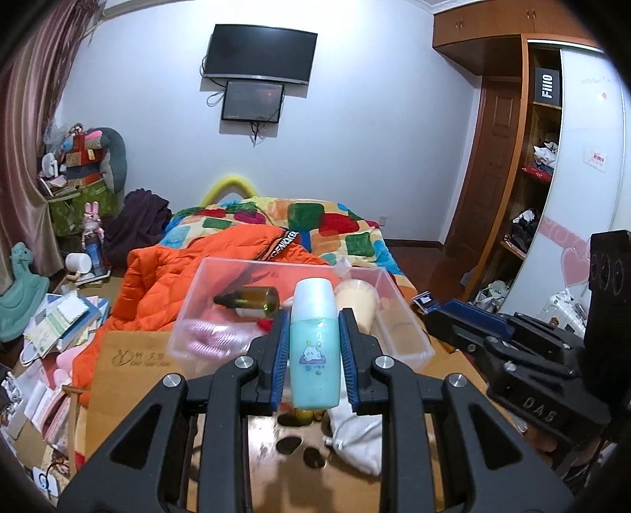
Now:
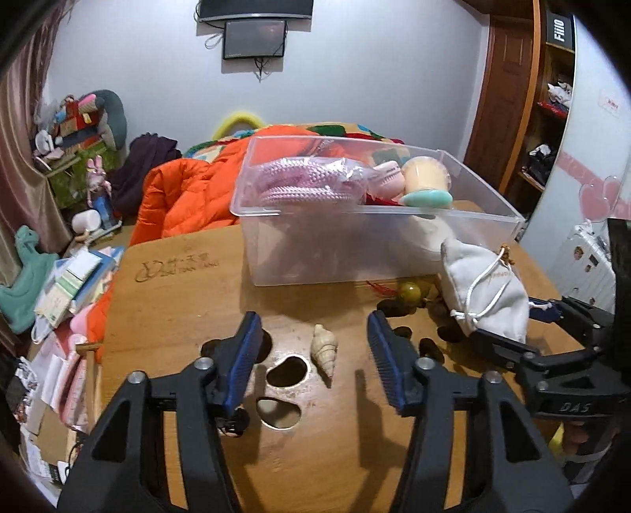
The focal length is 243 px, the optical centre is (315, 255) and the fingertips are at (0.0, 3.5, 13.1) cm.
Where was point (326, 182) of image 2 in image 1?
[226, 346]
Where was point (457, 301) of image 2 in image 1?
[332, 428]
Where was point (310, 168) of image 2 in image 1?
[214, 336]
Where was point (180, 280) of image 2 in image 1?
[144, 372]
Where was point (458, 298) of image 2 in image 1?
[333, 427]
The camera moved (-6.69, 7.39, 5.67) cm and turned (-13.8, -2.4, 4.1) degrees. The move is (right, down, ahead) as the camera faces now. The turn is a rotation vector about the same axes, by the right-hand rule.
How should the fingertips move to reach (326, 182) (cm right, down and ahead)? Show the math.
Same point in image 1: (226, 346)
Lens distortion: too large to triangulate
Depth by eye: about 12.8 cm
Right of the camera: about 0.6 cm
Down from the camera: about -4.0 cm
From the fingertips = (right, down, depth) - fingertips = (0.6, -4.0, 12.8) - (0.0, 3.5, 13.1) = (0.6, -7.5, -0.3) cm
If I closed now, would that point be between the fingertips? no
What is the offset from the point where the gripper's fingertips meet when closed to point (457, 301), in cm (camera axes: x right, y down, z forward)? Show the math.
Same point in image 1: (332, 428)
Lens distortion: too large to triangulate
Depth by eye: about 14.3 cm
Right of the camera: about 9.6 cm
Down from the camera: about 3.2 cm
From the fingertips = (right, down, depth) - fingertips = (9.6, 3.2, 14.3) - (0.0, 3.5, 13.1) = (9.6, -0.3, 1.2) cm
If I closed now, would that point be between the fingertips? no
